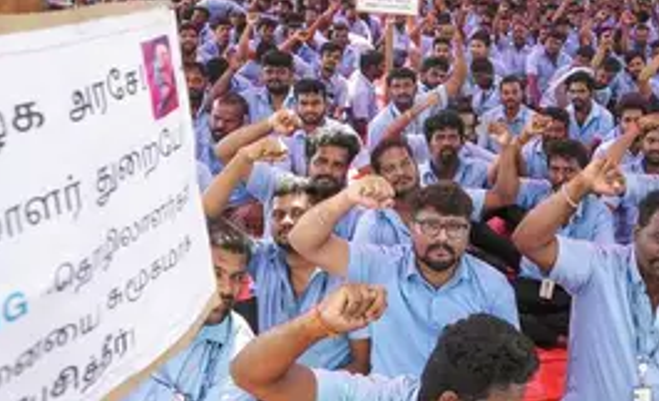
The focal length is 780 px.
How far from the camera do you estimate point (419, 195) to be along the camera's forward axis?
342 cm

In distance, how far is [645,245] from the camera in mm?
3167

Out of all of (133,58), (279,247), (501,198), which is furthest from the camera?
(501,198)

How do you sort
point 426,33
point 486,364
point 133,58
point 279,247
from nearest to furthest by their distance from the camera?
point 133,58 < point 486,364 < point 279,247 < point 426,33

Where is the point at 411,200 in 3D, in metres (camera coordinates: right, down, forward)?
(0.40, 0.00, 3.77)

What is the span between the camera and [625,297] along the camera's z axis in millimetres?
3198

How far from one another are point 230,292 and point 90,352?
6.69ft

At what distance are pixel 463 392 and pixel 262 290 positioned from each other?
1708mm

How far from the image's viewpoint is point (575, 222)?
438cm

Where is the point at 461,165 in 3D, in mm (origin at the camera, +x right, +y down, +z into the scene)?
(901, -234, 5285)

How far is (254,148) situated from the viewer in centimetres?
309

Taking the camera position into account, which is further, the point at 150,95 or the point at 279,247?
the point at 279,247

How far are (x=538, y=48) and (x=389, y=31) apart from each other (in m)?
3.89

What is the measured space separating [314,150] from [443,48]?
17.8 ft

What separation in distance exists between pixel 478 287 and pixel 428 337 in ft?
0.96

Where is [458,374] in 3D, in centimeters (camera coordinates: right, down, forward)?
(36, 47, 217)

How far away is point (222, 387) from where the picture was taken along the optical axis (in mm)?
2903

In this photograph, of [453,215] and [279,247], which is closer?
[453,215]

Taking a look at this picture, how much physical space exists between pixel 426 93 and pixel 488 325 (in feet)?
15.7

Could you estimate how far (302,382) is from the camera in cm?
237

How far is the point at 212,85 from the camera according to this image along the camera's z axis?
6.53 m

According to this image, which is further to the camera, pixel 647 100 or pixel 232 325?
pixel 647 100

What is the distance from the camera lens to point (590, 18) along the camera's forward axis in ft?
42.2
